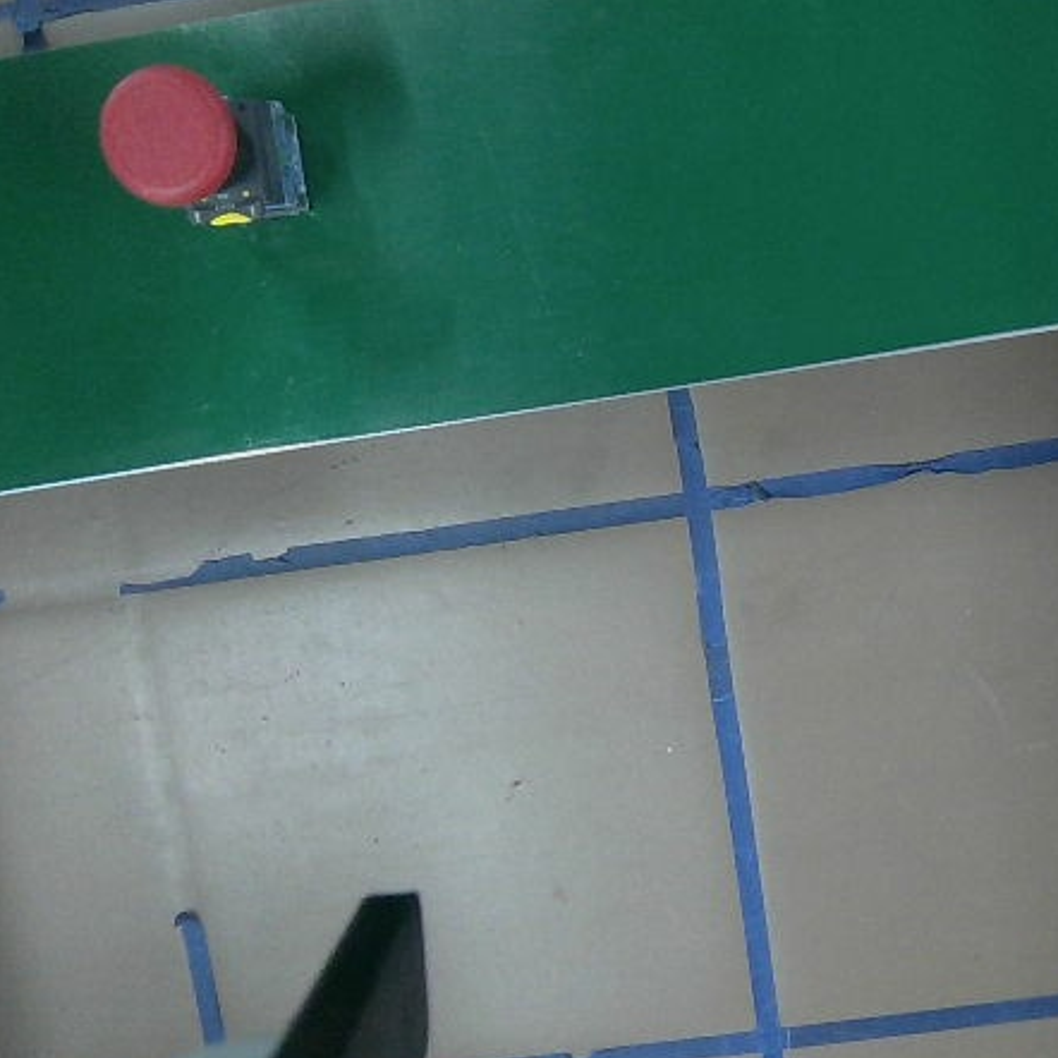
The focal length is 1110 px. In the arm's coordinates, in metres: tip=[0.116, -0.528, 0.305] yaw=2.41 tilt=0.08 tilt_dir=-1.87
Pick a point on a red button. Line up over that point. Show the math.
Red button: at (166, 125)
Going straight down, the gripper lands at: (729, 619)
Error right in the image ≈ -0.170 m
Error up in the image ≈ 0.173 m
Image right, in the arm's axes = (cos(yaw), sin(yaw)) = (cos(2.41), sin(2.41)) = (-0.744, 0.668)
Image up, in the arm's axes = (-sin(yaw), cos(yaw)) = (-0.668, -0.744)
Move = error right * image right + error up * image up = -0.170 * (-0.744, 0.668) + 0.173 * (-0.668, -0.744) = (0.011, -0.242) m
New position = tip + move = (0.116, -0.528) + (0.011, -0.242) = (0.127, -0.770) m
Distance to move = sqrt(0.011^2 + (-0.242)^2) = 0.242 m
Lined up to begin with (within 0.02 m)? 0.242 >= 0.02, so no
